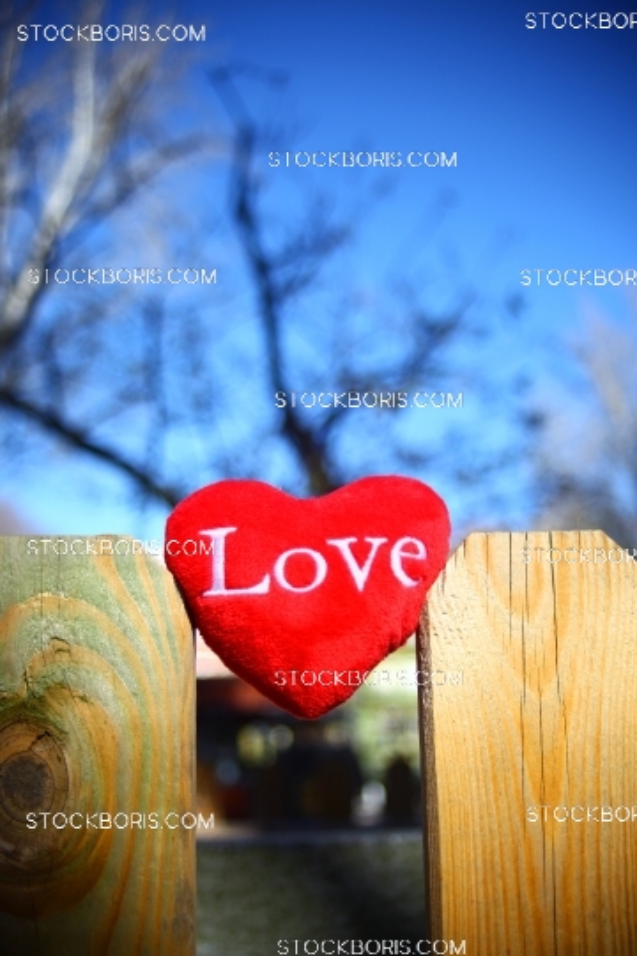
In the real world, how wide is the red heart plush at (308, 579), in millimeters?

approximately 105mm

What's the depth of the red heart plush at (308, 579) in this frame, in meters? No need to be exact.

approximately 0.57m

